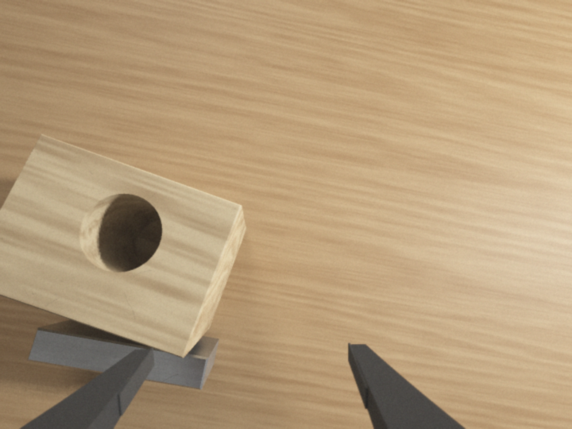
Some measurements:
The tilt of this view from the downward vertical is 12 deg.
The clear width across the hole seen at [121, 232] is 2.9 cm.
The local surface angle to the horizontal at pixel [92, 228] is 90 deg.
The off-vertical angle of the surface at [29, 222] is 90 deg.
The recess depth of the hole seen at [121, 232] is 5.8 cm.
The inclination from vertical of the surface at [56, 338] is 90 deg.
